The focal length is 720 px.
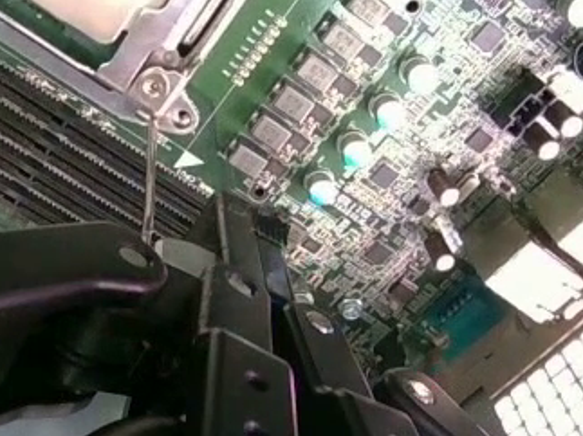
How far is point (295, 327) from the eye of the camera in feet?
0.401

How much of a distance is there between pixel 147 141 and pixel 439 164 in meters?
0.086

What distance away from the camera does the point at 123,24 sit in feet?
0.612

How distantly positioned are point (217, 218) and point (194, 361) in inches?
2.19

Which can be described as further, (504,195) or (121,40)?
(504,195)

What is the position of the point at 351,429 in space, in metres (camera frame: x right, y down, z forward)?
(0.008, 0.028, 0.095)

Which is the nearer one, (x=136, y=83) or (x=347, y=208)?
(x=136, y=83)

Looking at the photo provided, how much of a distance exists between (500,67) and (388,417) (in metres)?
0.134

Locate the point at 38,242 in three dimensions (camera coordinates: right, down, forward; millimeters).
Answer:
(-36, 3, 98)

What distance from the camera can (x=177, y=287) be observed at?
0.116 metres

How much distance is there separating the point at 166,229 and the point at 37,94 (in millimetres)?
56

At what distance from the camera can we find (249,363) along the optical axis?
0.095 m

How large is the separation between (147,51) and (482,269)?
0.110 metres

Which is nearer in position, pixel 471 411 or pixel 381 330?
pixel 471 411

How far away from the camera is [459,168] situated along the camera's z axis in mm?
220

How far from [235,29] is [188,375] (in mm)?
126

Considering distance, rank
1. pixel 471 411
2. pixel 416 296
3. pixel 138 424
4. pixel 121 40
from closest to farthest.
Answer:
pixel 138 424, pixel 121 40, pixel 471 411, pixel 416 296

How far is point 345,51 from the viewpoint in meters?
0.195

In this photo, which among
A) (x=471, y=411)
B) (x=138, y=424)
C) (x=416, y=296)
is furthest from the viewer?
(x=416, y=296)

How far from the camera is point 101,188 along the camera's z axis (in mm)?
213

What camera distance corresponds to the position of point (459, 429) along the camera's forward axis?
115 mm

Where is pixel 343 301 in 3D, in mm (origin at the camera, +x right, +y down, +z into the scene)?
(17, 28, 238)

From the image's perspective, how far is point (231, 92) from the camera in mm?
204
